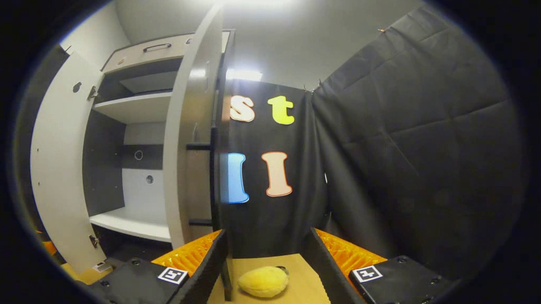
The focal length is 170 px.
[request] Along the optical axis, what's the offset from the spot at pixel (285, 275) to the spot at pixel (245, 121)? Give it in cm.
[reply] The gap is 59.9 centimeters.
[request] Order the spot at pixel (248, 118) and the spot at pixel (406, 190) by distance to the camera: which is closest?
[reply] The spot at pixel (406, 190) is closest.
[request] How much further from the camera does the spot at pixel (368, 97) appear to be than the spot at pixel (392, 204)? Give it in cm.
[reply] By about 14.6 centimeters.
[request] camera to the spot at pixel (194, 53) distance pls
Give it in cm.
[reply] The camera is 15.3 centimeters from the spot at pixel (194, 53).
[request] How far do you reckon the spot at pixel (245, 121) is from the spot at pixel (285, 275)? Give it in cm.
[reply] Looks like 98.9 centimeters.
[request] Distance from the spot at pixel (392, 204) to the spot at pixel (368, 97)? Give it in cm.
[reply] It comes to 56.6 centimeters.
